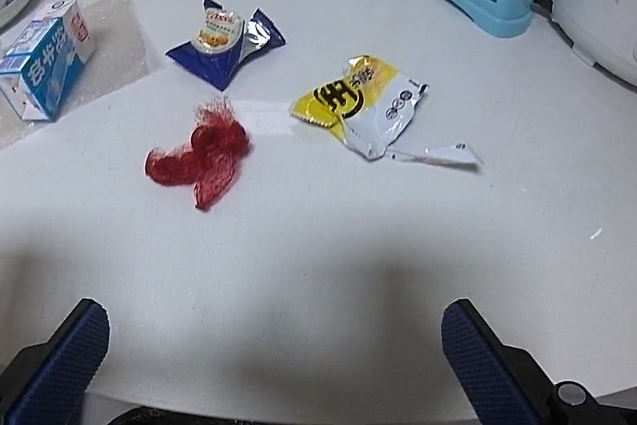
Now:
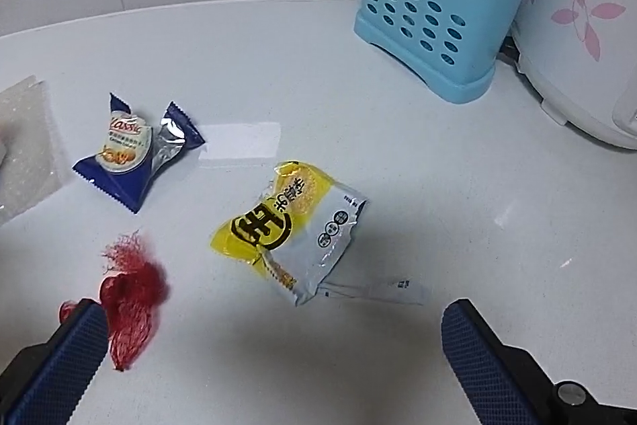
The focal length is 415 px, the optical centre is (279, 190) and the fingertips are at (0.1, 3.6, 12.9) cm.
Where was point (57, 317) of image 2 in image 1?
[143, 168]
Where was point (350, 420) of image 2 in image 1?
[414, 267]
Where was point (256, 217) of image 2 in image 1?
[334, 88]
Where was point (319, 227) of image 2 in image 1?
[387, 104]
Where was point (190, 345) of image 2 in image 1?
[268, 191]
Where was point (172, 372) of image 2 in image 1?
[250, 213]
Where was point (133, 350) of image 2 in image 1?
[215, 194]
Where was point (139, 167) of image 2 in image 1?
[230, 50]
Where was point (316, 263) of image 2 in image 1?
[385, 131]
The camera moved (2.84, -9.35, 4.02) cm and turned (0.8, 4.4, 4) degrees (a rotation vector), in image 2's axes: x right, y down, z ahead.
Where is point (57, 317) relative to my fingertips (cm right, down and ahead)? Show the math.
Match in image 1: (143, 168)
Lens distortion: too large to triangulate
Estimated depth ≈ 25.8 cm
Right of the camera ≈ -15.9 cm
Down from the camera ≈ 9.1 cm
Offset = (right, down, depth) − fingertips = (-15.9, 9.1, 25.8) − (0.1, 3.6, 12.9) = (-16.0, 5.5, 12.9) cm
Between the fingers? no
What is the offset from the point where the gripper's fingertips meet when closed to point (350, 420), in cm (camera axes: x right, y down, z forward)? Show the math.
Match in image 1: (414, 267)
Lens distortion: too large to triangulate
Estimated depth ≈ 22.1 cm
Right of the camera ≈ 4.3 cm
Down from the camera ≈ 13.9 cm
Offset = (right, down, depth) − fingertips = (4.3, 13.9, 22.1) − (0.1, 3.6, 12.9) = (4.2, 10.3, 9.2) cm
Between the fingers? no
